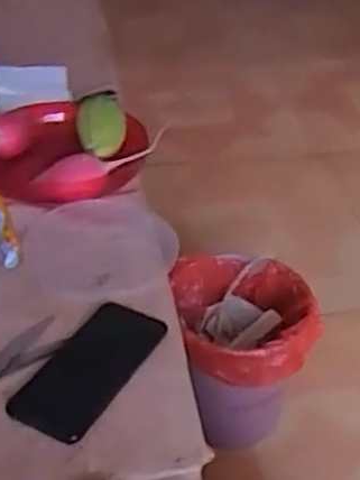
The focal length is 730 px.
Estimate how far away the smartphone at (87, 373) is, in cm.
68.6
